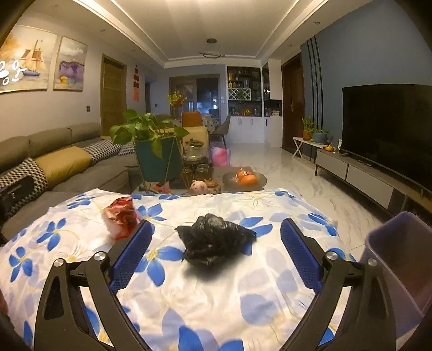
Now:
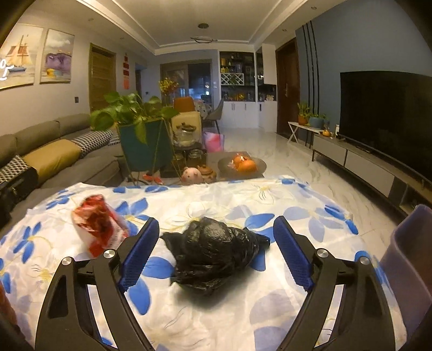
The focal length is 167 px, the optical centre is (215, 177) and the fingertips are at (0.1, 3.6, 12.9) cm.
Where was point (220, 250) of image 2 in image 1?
[218, 233]
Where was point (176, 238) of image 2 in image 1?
[187, 229]
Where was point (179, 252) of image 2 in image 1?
[189, 238]
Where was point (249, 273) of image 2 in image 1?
[240, 256]
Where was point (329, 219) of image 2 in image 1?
[310, 223]
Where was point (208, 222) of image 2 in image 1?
[211, 216]
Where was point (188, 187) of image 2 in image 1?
[196, 197]
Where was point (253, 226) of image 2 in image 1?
[245, 225]
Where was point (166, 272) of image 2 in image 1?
[177, 256]
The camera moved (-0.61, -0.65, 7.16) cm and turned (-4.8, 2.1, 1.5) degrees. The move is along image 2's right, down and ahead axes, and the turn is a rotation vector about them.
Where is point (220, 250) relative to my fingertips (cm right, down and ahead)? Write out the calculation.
In image 1: (218, 233)
Lens distortion: small
Corrected for the turn = (218, 233) rotated by (4.8, -2.1, -1.5) degrees = (213, 218)
Disparity in y = 218 - 250 = -32 px
Pixels from centre = 218 - 177 = 41 px
Depth = (focal length · move down - pixels from centre · move ahead) / disparity = (167 · (-0.65) - 41 · 7.16) / (-32) = (-108.55 - 293.56) / (-32) = -402.11 / (-32) = 12.6 cm
Right of the camera ≈ 0.4 cm
Down from the camera ≈ 5.9 cm
From the fingertips = (right, down, depth) - fingertips = (0.4, 5.9, 12.6) - (0.1, 3.6, 12.9) = (0.3, 2.3, -0.3) cm
Would the fingertips close on that exact spot? no
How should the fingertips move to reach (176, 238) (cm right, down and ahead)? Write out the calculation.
In image 1: (187, 229)
Lens distortion: small
Corrected for the turn = (187, 229) rotated by (4.8, -2.1, -1.5) degrees = (183, 215)
Disparity in y = 215 - 238 = -23 px
Pixels from centre = 215 - 177 = 38 px
Depth = (focal length · move down - pixels from centre · move ahead) / disparity = (167 · (-0.65) - 38 · 7.16) / (-23) = (-108.55 - 272.08) / (-23) = -380.63 / (-23) = 16.5 cm
Right of the camera ≈ -4.1 cm
Down from the camera ≈ 6.5 cm
From the fingertips = (right, down, depth) - fingertips = (-4.1, 6.5, 16.5) - (0.1, 3.6, 12.9) = (-4.2, 2.9, 3.6) cm
Would the fingertips close on that exact spot? no
